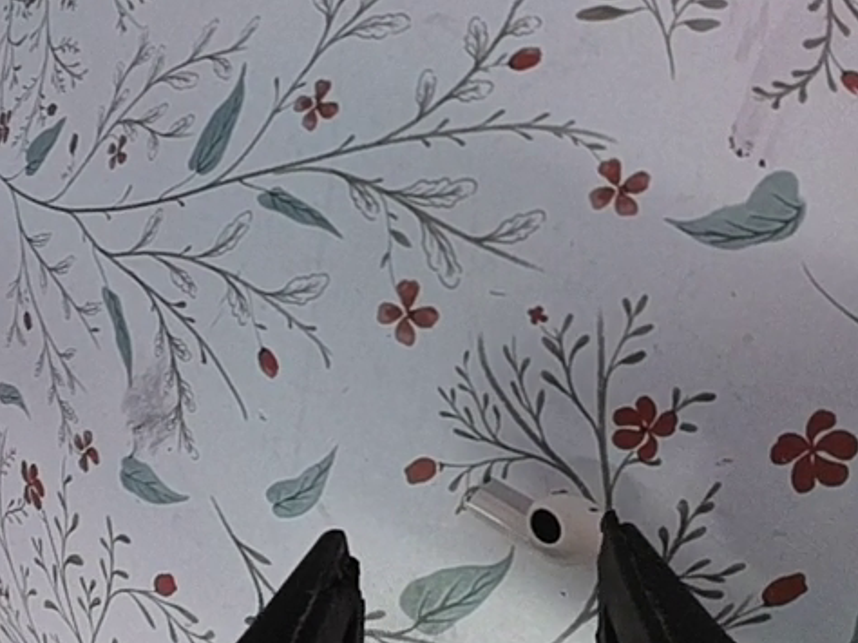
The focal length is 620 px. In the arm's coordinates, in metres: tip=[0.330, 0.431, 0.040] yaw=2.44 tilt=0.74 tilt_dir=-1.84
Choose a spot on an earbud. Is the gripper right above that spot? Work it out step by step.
Earbud: pixel (558, 524)
Spot straight below the gripper: (528, 515)
Offset right in the picture ≈ 0.006 m
Offset up in the picture ≈ -0.002 m
Picture right, in the arm's axes = (cos(yaw), sin(yaw)) = (cos(2.44), sin(2.44)) = (-0.764, 0.645)
Picture up, in the arm's axes = (-sin(yaw), cos(yaw)) = (-0.645, -0.764)
Move = offset right · picture right + offset up · picture up = 0.006 · (-0.764, 0.645) + (-0.002) · (-0.645, -0.764) = (-0.003, 0.005) m
Goal = tip + move = (0.330, 0.431) + (-0.003, 0.005) = (0.327, 0.436) m
Length of the move = √((-0.003)² + 0.005²) = 0.006 m
Lined up (within 0.02 m)? 0.006 < 0.02, so yes
